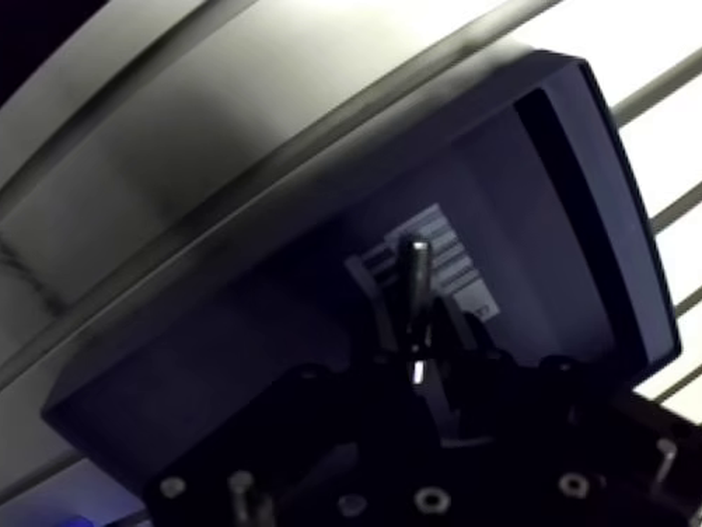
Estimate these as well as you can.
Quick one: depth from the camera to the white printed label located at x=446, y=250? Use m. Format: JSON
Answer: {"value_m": 0.176}
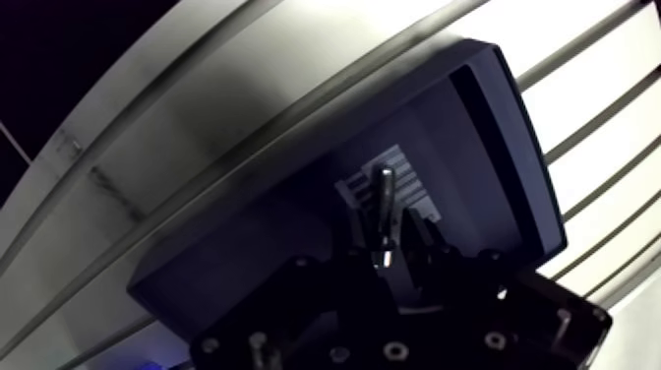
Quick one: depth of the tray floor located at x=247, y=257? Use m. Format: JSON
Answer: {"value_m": 0.197}
